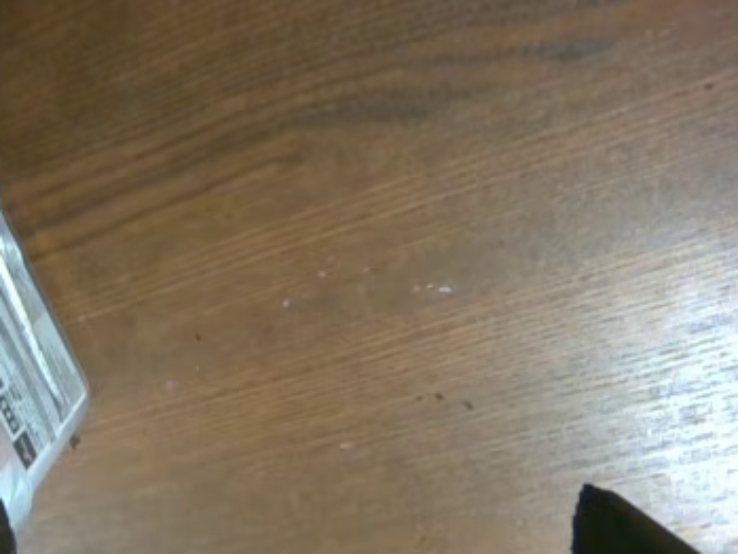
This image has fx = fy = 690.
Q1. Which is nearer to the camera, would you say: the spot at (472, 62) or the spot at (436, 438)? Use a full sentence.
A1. Of the spot at (472, 62) and the spot at (436, 438), the camera is closer to the spot at (472, 62).

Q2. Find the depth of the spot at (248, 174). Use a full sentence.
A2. Relative to the camera, the spot at (248, 174) sits at a depth of 23.3 cm.

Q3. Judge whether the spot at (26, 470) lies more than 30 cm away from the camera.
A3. No

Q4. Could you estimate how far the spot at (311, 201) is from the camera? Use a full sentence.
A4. The distance between the lens and the spot at (311, 201) is 23.7 cm.

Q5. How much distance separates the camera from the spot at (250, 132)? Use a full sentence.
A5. The z-distance from the camera to the spot at (250, 132) is 22.9 cm.

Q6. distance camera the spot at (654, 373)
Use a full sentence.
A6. From where the picture was taken, the spot at (654, 373) is about 26.0 cm away.

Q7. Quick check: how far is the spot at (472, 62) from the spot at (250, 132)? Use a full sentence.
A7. The segment joining the spot at (472, 62) and the spot at (250, 132) has a length of 7.5 cm.

